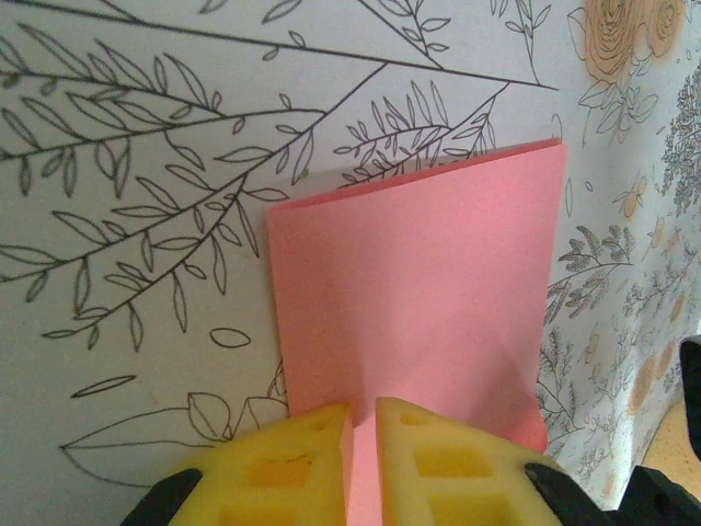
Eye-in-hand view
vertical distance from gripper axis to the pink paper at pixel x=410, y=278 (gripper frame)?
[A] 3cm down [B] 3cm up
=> [B] 3cm up
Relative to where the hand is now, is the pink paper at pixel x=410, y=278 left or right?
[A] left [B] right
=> [B] right
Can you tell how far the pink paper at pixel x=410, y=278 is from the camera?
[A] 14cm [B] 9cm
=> [B] 9cm
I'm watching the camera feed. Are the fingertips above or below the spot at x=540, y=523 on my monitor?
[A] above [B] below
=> [A] above
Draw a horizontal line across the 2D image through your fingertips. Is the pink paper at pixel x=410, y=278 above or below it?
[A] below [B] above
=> [B] above
